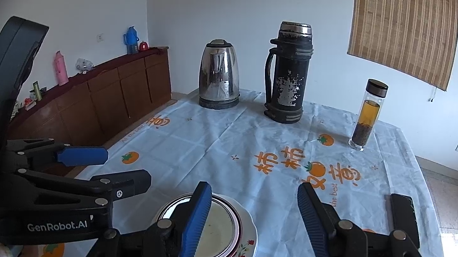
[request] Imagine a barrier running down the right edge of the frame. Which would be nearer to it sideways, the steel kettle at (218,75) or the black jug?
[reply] the black jug
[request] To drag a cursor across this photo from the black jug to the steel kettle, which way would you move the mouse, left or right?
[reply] left
